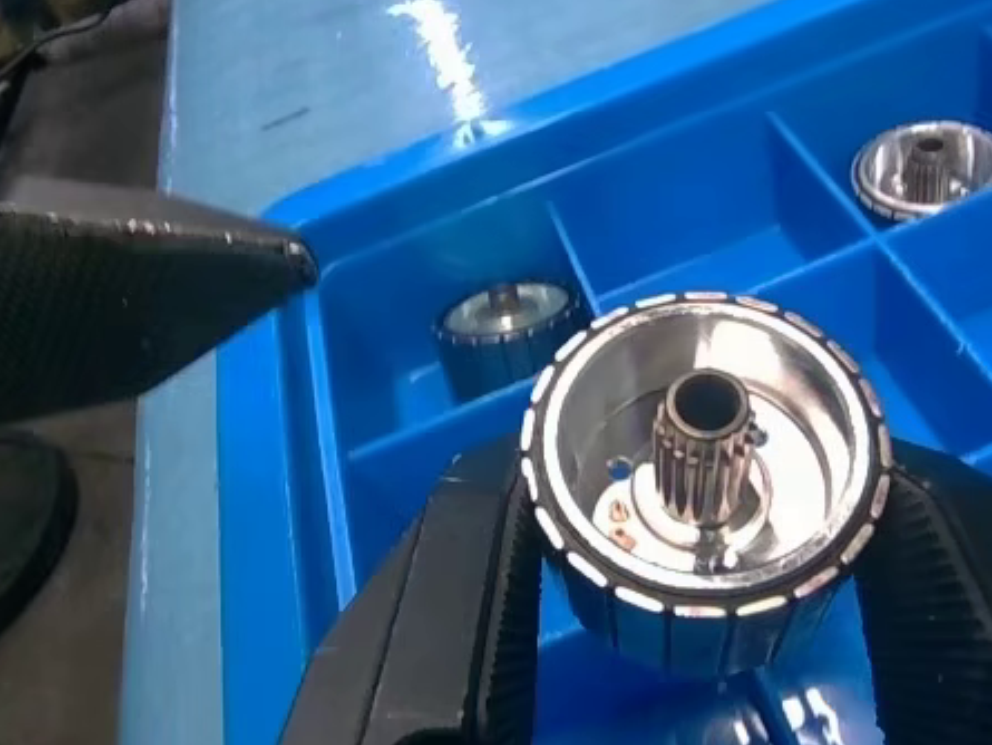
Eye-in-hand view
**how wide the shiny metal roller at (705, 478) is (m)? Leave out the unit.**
0.035

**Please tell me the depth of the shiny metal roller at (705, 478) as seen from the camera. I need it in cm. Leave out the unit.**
8.3

